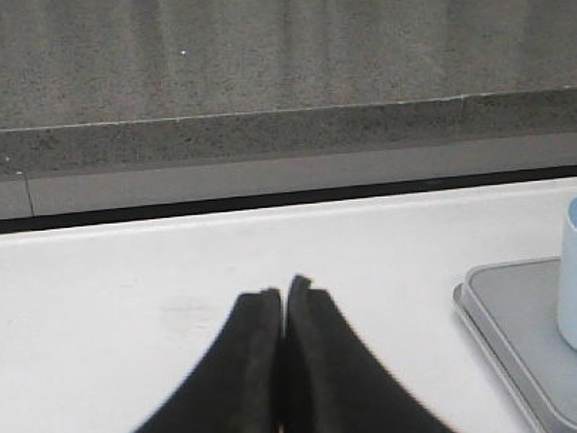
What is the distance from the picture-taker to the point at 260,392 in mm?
87

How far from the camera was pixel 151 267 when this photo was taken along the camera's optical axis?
0.553 meters

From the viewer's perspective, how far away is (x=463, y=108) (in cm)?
60.7

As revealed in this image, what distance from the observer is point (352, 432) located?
0.076 meters

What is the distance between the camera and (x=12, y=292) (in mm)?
526

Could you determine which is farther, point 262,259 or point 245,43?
point 245,43

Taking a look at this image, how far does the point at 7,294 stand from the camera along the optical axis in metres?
0.525

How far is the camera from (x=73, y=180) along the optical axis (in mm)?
581

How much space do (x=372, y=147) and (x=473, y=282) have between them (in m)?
0.184

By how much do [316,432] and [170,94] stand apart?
21.66 inches

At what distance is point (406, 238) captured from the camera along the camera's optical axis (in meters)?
0.588

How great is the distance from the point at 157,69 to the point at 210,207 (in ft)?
0.485

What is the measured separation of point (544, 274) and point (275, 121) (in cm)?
24.0

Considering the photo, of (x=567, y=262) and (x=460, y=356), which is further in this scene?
(x=460, y=356)

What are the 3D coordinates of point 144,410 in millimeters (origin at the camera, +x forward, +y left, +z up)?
(432, 87, -117)

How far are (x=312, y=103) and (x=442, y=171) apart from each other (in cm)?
14.8

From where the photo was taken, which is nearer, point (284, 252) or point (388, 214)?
point (284, 252)

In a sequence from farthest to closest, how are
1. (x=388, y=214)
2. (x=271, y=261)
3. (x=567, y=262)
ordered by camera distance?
1. (x=388, y=214)
2. (x=271, y=261)
3. (x=567, y=262)

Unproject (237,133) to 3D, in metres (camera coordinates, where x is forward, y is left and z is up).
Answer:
(0.579, 0.043, 0.070)

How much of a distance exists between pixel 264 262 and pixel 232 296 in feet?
0.157

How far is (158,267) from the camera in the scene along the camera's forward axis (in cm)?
55.3

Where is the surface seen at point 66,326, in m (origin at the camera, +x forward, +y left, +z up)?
(0.495, 0.156, -0.077)

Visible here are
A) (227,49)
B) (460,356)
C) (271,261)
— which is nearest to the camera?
(460,356)
